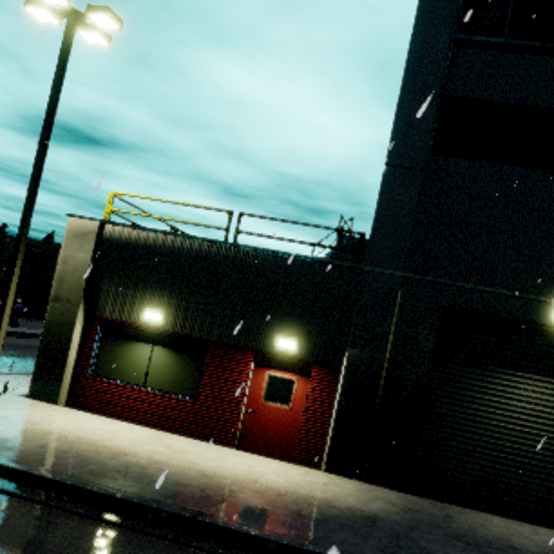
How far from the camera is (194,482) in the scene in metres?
10.4

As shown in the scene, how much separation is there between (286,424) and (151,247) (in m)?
5.78

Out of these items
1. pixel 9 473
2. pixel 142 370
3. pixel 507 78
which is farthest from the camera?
pixel 142 370

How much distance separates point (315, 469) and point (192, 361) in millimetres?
4138

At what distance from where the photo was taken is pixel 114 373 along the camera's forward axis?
15.4m

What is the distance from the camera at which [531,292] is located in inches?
501

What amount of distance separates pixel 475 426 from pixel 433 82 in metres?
8.22

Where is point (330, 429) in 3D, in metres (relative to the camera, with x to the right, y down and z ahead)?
(1.29, 3.64, 13.31)

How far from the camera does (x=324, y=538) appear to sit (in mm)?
8516

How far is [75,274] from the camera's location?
620 inches

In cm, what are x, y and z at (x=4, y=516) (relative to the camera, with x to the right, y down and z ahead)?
(-365, 329, 800)

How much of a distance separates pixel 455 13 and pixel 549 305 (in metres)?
7.31

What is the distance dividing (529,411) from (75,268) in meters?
11.9

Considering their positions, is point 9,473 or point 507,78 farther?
point 507,78

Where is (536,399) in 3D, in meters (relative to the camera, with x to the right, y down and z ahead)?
(6.00, 2.84, 12.63)

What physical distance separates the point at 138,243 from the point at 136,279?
95 centimetres

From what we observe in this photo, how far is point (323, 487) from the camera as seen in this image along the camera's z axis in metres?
11.7

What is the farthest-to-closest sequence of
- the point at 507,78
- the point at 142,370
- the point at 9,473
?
1. the point at 142,370
2. the point at 507,78
3. the point at 9,473

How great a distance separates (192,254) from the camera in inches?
597

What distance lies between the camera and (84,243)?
1582 centimetres

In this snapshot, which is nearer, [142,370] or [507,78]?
[507,78]

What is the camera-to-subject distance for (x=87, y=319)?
15.7m

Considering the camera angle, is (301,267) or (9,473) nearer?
(9,473)
